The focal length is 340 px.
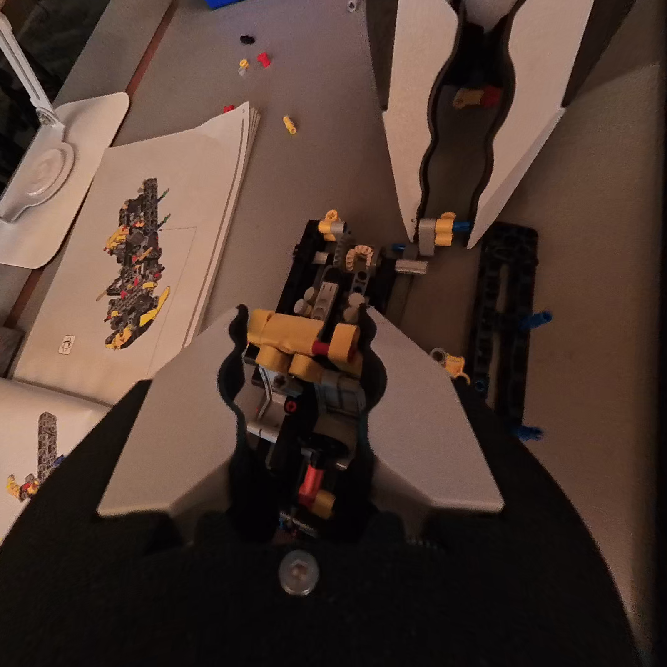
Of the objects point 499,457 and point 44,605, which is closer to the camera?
point 44,605

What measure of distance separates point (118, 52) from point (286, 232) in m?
0.42

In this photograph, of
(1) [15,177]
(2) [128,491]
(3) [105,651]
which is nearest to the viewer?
(3) [105,651]

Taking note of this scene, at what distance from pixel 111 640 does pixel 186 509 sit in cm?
2.1

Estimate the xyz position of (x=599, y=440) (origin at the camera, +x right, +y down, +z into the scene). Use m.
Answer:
(0.109, 0.045, 0.148)

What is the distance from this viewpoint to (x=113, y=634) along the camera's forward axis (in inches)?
1.60

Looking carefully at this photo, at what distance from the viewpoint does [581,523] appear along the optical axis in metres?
0.06

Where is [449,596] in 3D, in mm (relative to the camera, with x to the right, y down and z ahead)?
(16, 37, 48)

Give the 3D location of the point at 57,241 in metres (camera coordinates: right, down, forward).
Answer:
(-0.281, -0.093, 0.320)

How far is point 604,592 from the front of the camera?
0.05 m

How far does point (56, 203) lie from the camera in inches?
13.49

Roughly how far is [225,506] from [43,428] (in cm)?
23.5

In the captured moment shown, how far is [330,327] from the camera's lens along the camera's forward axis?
0.525 feet

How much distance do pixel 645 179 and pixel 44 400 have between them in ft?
1.26

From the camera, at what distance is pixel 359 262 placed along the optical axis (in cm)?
19.0

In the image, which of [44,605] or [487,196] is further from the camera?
[487,196]

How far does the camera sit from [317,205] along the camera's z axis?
234mm

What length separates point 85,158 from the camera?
0.35 metres

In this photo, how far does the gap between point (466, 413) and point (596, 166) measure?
0.580 ft

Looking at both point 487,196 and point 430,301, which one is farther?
point 430,301

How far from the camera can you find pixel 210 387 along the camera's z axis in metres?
0.09

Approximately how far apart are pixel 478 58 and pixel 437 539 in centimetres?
21.6

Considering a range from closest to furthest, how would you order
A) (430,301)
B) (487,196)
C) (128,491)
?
(128,491) < (487,196) < (430,301)
